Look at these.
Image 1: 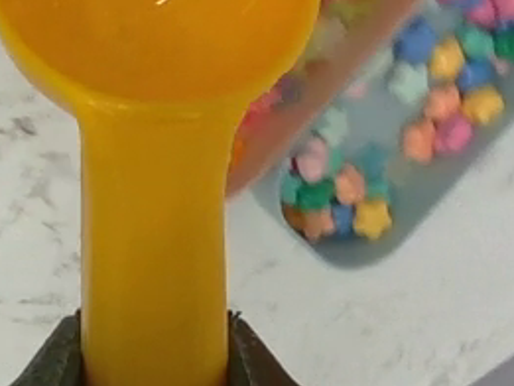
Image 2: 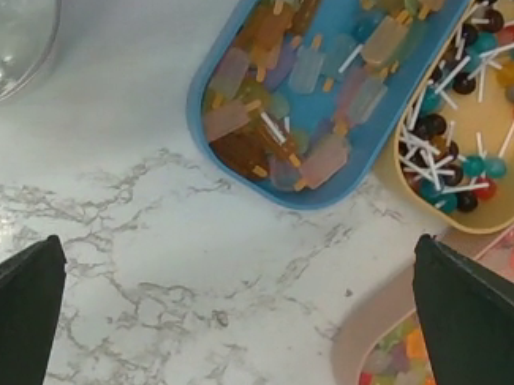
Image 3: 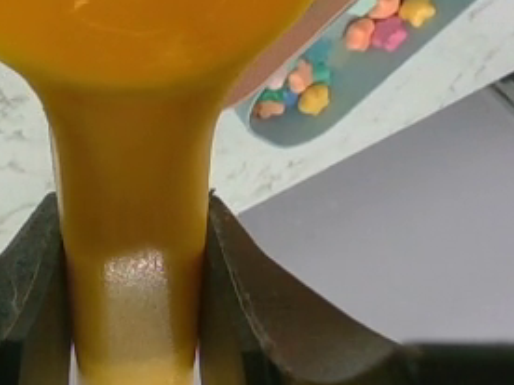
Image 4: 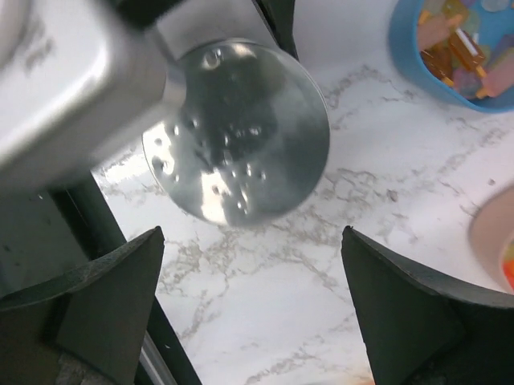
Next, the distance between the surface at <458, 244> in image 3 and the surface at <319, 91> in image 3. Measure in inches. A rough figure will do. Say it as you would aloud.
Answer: eleven inches
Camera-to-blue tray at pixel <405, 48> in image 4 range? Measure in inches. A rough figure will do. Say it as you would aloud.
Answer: seven inches
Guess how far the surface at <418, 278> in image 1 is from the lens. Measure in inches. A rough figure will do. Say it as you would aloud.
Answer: twenty-one inches
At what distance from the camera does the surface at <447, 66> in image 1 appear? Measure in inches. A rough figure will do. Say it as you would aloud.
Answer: seventeen inches
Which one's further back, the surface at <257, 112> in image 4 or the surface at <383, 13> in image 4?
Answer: the surface at <383, 13> in image 4
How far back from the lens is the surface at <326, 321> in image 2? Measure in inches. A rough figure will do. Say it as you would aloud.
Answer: fifteen inches
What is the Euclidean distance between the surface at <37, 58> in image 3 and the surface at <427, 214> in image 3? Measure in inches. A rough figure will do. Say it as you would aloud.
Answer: twenty-six inches
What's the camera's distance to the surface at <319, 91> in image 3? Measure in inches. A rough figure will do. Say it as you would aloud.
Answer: twenty inches
